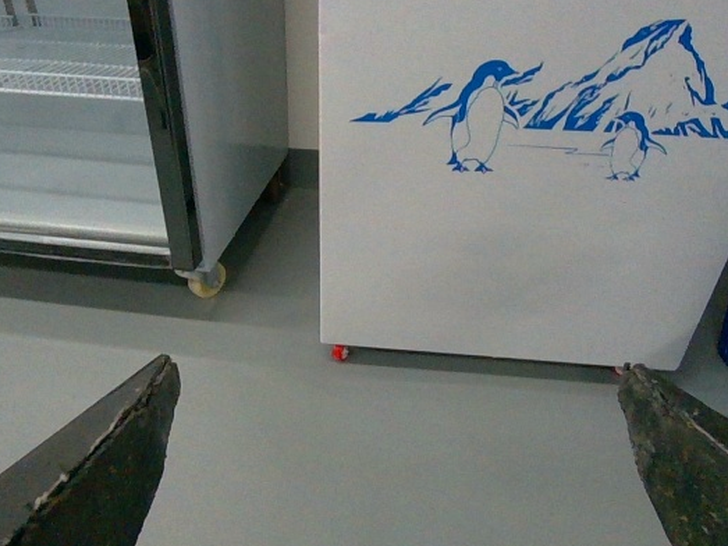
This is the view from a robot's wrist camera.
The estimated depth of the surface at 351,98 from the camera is 61.2 centimeters.
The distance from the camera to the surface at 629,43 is 55.8 centimeters.
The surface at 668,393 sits 8.9 centimeters from the camera.
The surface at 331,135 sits 63.4 centimeters from the camera.
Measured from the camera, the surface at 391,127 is 62.5 centimeters away.
